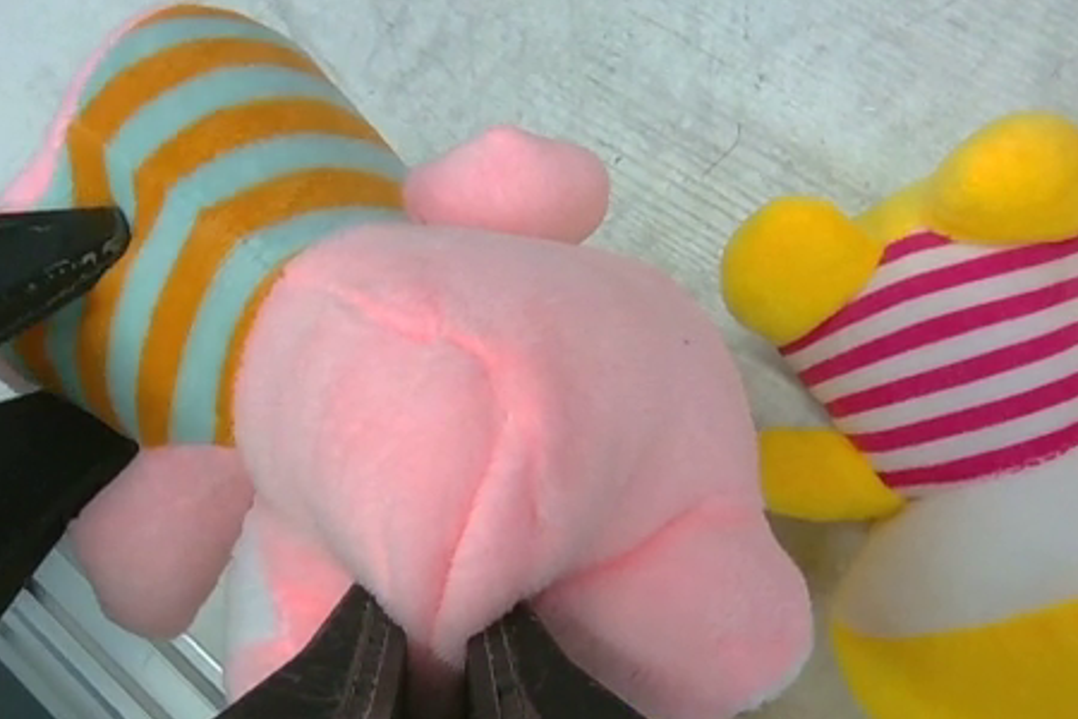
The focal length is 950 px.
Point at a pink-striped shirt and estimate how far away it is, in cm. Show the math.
Pixel: (969, 367)
Endpoints: (924, 234), (985, 478)
Span in pixels = √((985 − 924)² + (478 − 234)²) = 252 px
Real span ≈ 6.5 cm
Distance = focal length × real span ÷ span in pixels = 950 × 6.5 ÷ 252 = 24.5 cm
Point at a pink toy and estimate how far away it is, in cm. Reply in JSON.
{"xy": [470, 411], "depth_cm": 12.2}
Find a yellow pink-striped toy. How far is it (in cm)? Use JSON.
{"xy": [1016, 444], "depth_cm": 23.4}
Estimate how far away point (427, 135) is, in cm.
36.7
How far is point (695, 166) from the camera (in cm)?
32.7
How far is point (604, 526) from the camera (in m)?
0.13
